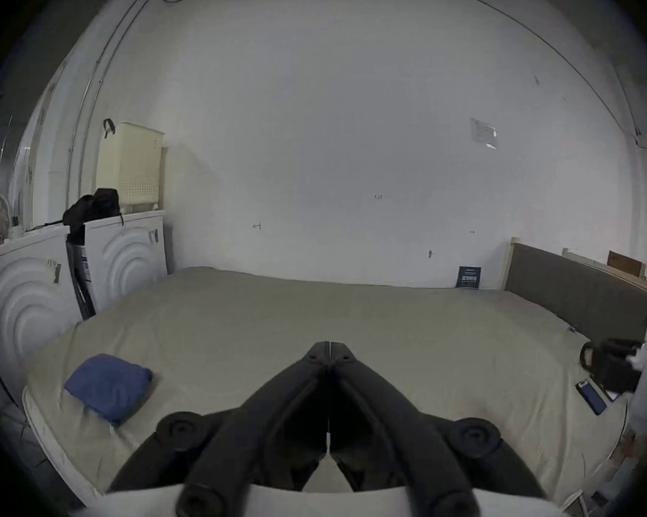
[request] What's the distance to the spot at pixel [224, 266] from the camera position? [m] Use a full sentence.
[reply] From the viewpoint of this photo, the spot at pixel [224, 266] is 1.195 m away.
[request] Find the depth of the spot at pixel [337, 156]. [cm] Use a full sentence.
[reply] In camera coordinates, the spot at pixel [337, 156] has a depth of 102.0 cm.
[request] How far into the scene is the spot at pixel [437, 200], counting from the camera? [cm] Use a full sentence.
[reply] Looking through the camera, the spot at pixel [437, 200] is about 104.3 cm away.
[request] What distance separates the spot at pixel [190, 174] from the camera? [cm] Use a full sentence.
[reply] The spot at pixel [190, 174] is at a depth of 107.8 cm.
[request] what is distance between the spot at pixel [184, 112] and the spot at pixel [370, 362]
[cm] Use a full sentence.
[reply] The Euclidean distance from the spot at pixel [184, 112] to the spot at pixel [370, 362] measures 166.5 cm.
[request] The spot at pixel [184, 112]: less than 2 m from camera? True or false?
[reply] True.
